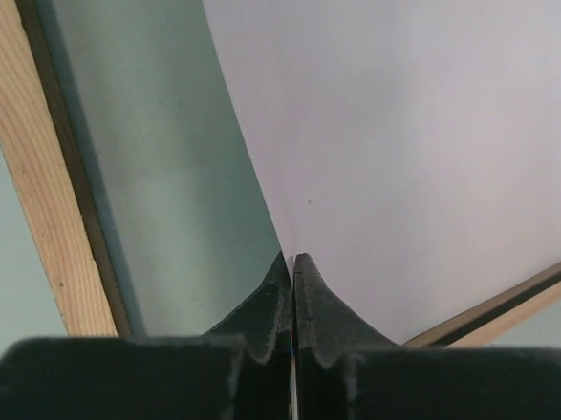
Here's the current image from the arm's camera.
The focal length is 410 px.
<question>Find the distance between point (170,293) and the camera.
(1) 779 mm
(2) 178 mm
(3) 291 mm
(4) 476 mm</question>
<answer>2</answer>
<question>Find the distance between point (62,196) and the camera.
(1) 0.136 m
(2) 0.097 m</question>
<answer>1</answer>
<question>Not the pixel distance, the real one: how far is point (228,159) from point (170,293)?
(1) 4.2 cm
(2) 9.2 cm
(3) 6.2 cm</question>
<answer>3</answer>
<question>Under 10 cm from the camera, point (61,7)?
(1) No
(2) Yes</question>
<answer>1</answer>
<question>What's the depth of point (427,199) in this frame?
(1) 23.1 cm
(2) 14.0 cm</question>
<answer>1</answer>
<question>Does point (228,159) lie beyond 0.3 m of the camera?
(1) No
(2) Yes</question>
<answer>1</answer>
